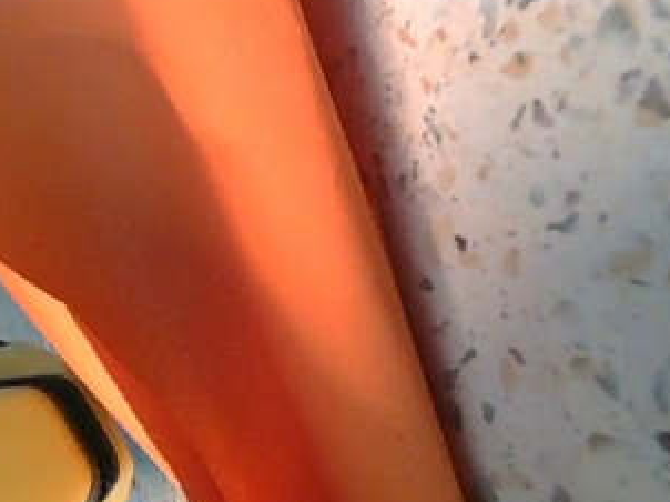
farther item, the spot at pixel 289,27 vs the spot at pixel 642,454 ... the spot at pixel 289,27
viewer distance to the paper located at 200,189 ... 9 centimeters
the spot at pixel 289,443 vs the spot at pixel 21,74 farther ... the spot at pixel 21,74
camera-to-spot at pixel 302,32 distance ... 8 centimeters
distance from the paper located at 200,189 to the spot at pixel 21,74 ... 4 centimeters
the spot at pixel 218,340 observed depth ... 9 centimeters
